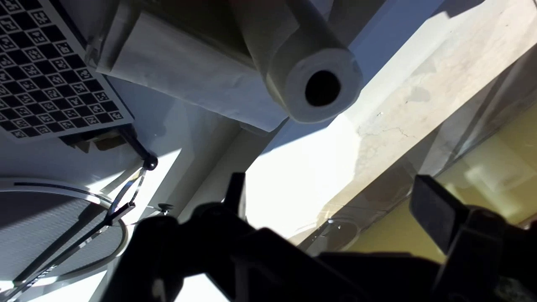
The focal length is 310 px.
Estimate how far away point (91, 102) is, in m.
0.450
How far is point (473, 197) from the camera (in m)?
3.215
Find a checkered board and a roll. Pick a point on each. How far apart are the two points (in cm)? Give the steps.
Checkered board: pixel (60, 102), depth ≈ 44.2 cm
Roll: pixel (306, 65), depth ≈ 28.2 cm
Difference in the image plane ≈ 33.5 cm
Depth difference = 44.2 − 28.2 = 16.0 cm
Total distance = √(difference in the image plane² + depth difference²) = √(33.5² + 16.0²) = 37.1 cm
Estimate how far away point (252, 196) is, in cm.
74.8
